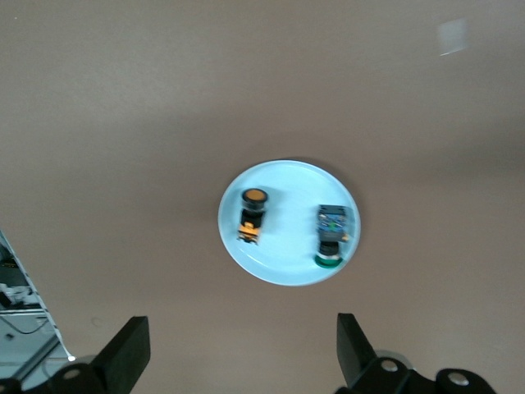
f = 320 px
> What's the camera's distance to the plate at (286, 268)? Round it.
Approx. 47cm.
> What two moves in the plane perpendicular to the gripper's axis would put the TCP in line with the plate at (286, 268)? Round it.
Right: 4cm, then down: 6cm.
